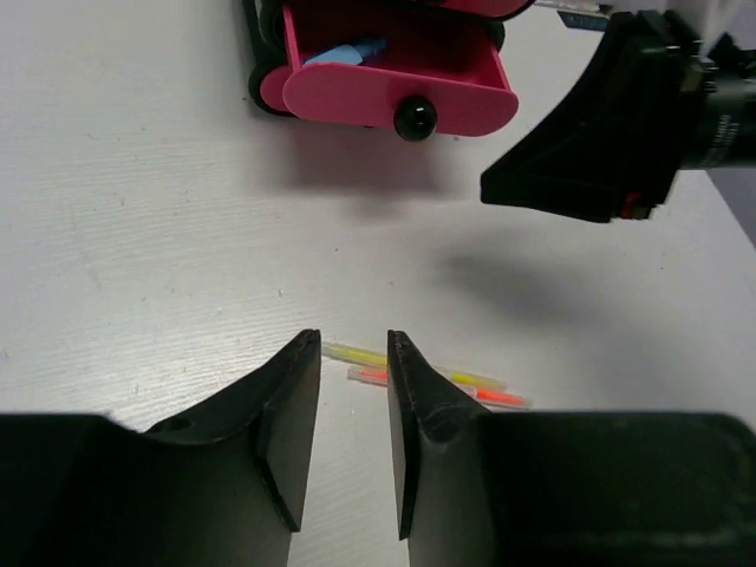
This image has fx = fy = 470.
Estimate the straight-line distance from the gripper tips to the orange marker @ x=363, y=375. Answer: ~7.5 inches
